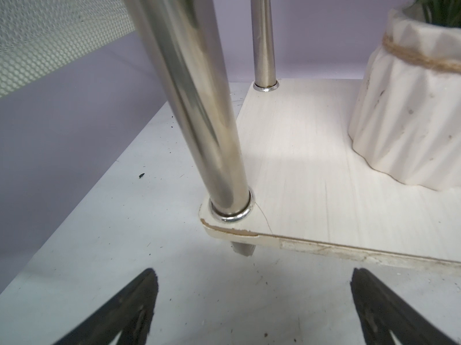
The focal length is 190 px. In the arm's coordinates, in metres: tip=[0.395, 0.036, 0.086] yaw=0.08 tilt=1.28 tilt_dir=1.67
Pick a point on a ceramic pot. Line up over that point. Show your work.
Ceramic pot: pixel (438, 127)
Spot straight below the gripper: (266, 315)
Error right in the image ≈ 0.098 m
Error up in the image ≈ 0.053 m
Image right, in the arm's axes = (cos(yaw), sin(yaw)) = (cos(0.08), sin(0.08)) = (0.997, 0.080)
Image up, in the arm's axes = (-sin(yaw), cos(yaw)) = (-0.080, 0.997)
Move = error right × image right + error up × image up = 0.098 × (0.997, 0.080) + 0.053 × (-0.080, 0.997) = (0.093, 0.061) m
New position = tip + move = (0.395, 0.036) + (0.093, 0.061) = (0.488, 0.097) m
Length of the move = √(0.093² + 0.061²) = 0.111 m
Lined up already (within 0.02 m)? 0.111 ≥ 0.02, so no
